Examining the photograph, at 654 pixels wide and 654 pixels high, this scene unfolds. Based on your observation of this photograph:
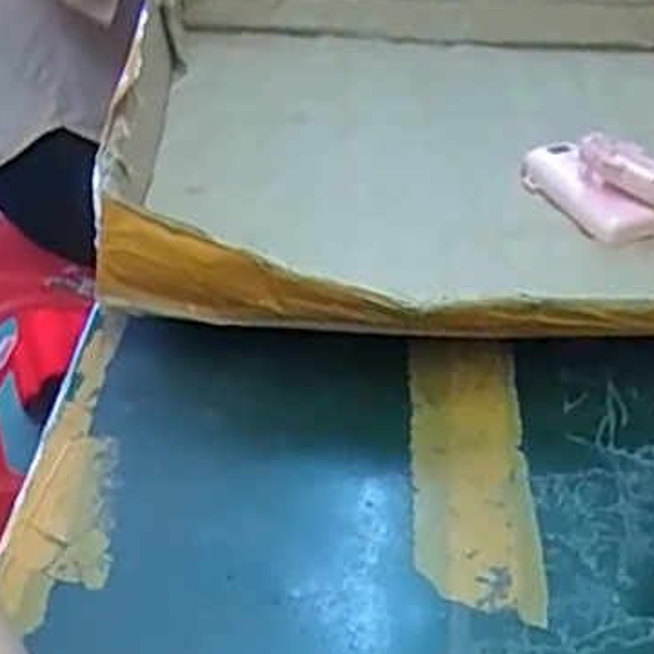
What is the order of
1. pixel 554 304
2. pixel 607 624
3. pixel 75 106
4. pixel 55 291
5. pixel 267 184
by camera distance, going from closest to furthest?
1. pixel 607 624
2. pixel 554 304
3. pixel 267 184
4. pixel 75 106
5. pixel 55 291

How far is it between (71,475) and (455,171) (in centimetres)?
32.8

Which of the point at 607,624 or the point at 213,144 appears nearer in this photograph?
the point at 607,624

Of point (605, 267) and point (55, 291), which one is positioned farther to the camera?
point (55, 291)

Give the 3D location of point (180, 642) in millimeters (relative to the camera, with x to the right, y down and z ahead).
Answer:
(-52, 112, 366)

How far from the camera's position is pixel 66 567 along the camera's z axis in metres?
0.392

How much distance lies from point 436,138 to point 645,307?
0.921ft

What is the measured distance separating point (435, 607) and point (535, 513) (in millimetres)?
64

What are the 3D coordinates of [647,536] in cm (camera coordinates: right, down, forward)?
(12.8, 8.4, 40.4)

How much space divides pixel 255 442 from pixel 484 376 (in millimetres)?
111

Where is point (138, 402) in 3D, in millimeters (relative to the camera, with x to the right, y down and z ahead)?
(-83, 34, 467)

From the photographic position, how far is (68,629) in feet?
1.221

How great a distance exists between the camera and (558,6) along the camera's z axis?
2.575 feet

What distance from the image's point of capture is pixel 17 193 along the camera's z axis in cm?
106.5

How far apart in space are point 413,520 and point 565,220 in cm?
24.9

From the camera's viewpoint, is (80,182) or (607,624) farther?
(80,182)

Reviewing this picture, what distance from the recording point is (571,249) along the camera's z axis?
1.853ft

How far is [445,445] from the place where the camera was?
0.444m

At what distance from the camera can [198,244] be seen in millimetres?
454

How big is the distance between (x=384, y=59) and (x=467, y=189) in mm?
168

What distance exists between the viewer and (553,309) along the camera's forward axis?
44.4 cm

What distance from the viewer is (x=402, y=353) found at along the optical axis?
1.616 ft

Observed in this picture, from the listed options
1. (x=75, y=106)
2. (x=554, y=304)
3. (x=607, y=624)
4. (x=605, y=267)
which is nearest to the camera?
(x=607, y=624)
